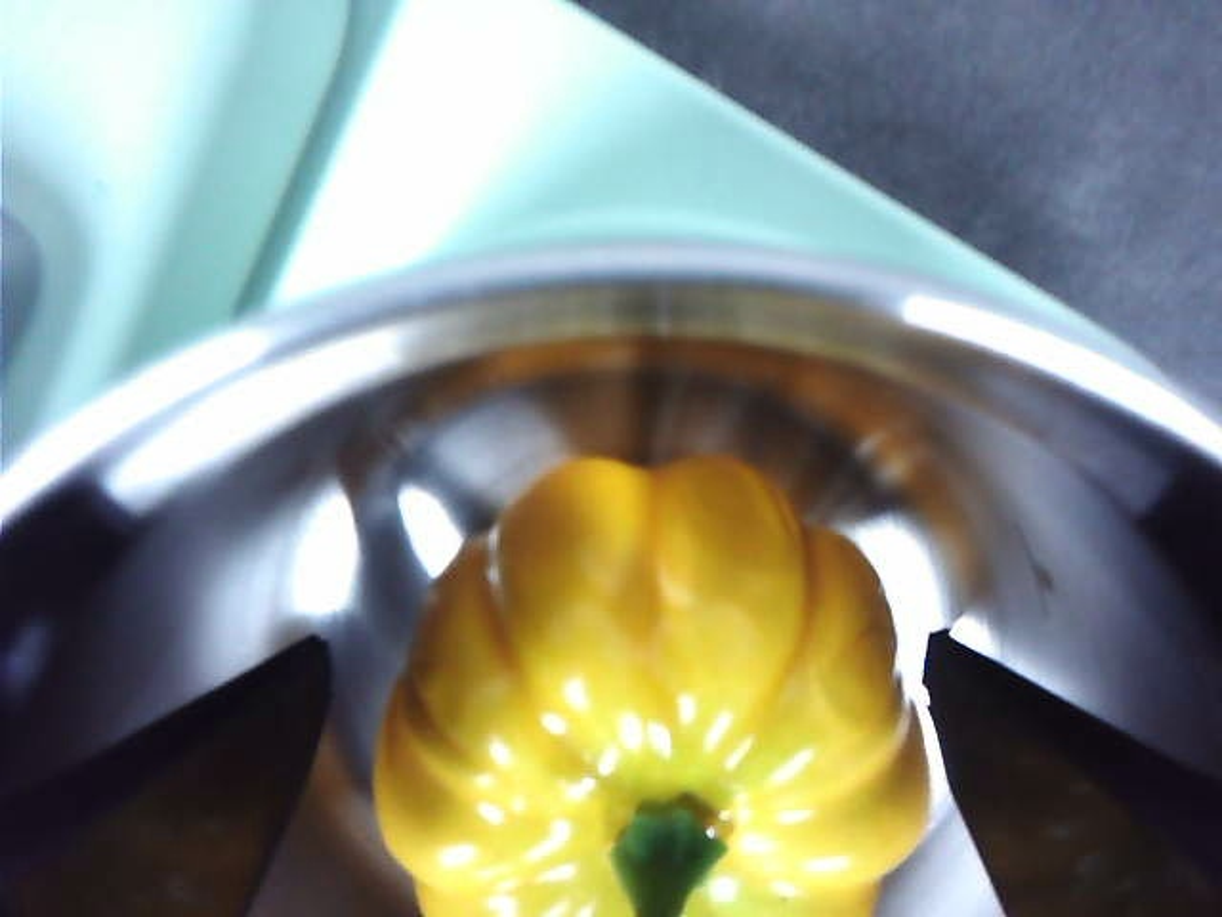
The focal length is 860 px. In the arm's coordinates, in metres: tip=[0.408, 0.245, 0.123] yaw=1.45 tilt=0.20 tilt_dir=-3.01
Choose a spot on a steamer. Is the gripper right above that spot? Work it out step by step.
Steamer: at (631, 365)
Where the gripper would land: (633, 662)
Offset right in the picture ≈ -0.003 m
Offset up in the picture ≈ 0.039 m
Picture right, in the arm's axes = (cos(yaw), sin(yaw)) = (cos(1.45), sin(1.45)) = (0.121, 0.993)
Picture up, in the arm's axes = (-sin(yaw), cos(yaw)) = (-0.993, 0.121)
Move = offset right * picture right + offset up * picture up = -0.003 * (0.121, 0.993) + 0.039 * (-0.993, 0.121) = (-0.039, 0.002) m
Goal = tip + move = (0.408, 0.245) + (-0.039, 0.002) = (0.369, 0.247) m
Distance to move = sqrt((-0.039)^2 + 0.002^2) = 0.039 m
Lined up (within 0.02 m)? 0.039 >= 0.02, so no
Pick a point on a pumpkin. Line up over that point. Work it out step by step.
Pumpkin: at (659, 717)
Where the gripper would land: (633, 662)
Offset right in the picture ≈ 0.004 m
Offset up in the picture ≈ 0.003 m
Picture right, in the arm's axes = (cos(yaw), sin(yaw)) = (cos(1.45), sin(1.45)) = (0.121, 0.993)
Picture up, in the arm's axes = (-sin(yaw), cos(yaw)) = (-0.993, 0.121)
Move = offset right * picture right + offset up * picture up = 0.004 * (0.121, 0.993) + 0.003 * (-0.993, 0.121) = (-0.002, 0.004) m
Goal = tip + move = (0.408, 0.245) + (-0.002, 0.004) = (0.406, 0.249) m
Distance to move = sqrt((-0.002)^2 + 0.004^2) = 0.004 m
Lined up to begin with (within 0.02 m)? 0.004 < 0.02, so yes
